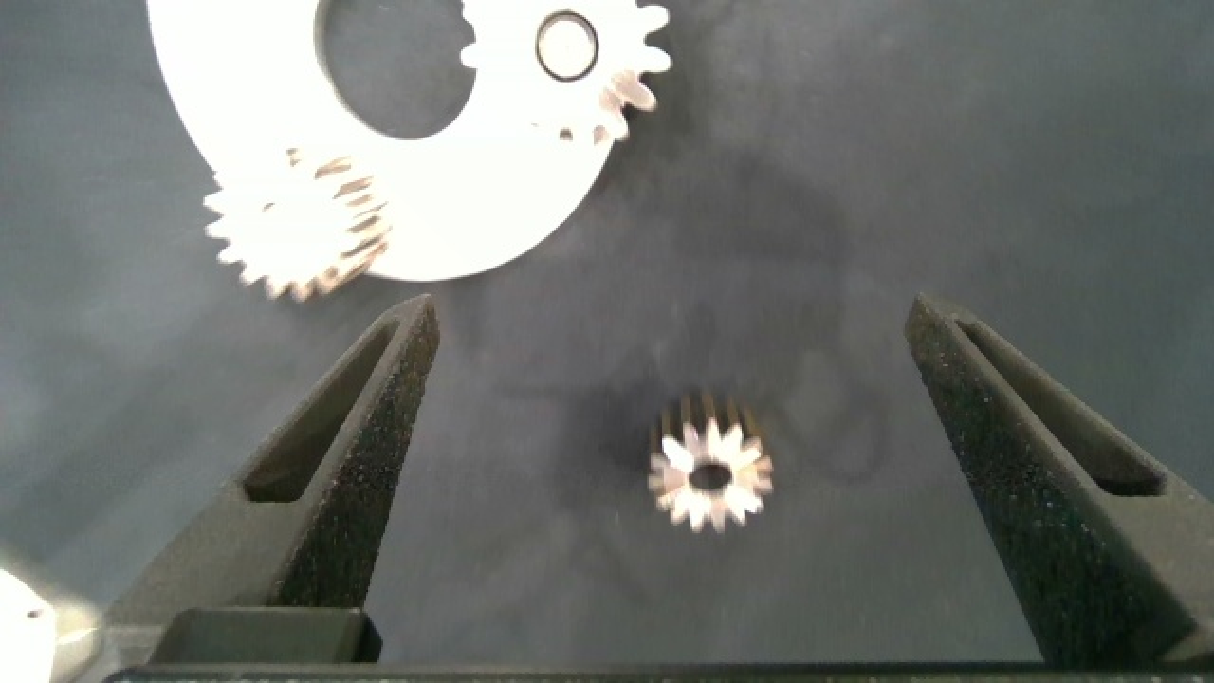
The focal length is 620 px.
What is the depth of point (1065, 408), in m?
0.091
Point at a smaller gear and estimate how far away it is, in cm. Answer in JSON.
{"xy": [710, 475], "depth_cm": 21.5}
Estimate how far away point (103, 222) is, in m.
0.215
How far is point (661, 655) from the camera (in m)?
0.276
